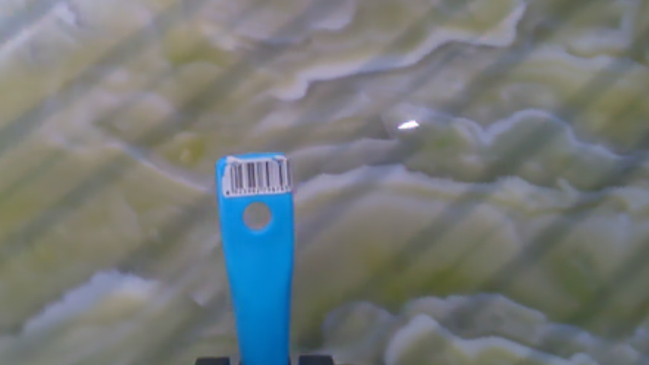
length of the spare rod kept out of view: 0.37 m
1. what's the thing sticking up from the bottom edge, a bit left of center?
a blue handle with a hole in it
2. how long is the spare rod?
0.37 m
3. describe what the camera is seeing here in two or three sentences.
a flat blue handle with a round hole and a barcode sticker at its end reaches up from the bottom of the view. behind it is a shiny surface with a wavy, marble-like pattern in green, cream and grey. faint diagonal stripes of shadow or reflection run across the surface, and there's a small bright glare spot.
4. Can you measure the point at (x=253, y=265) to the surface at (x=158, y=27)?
Around 20 cm.
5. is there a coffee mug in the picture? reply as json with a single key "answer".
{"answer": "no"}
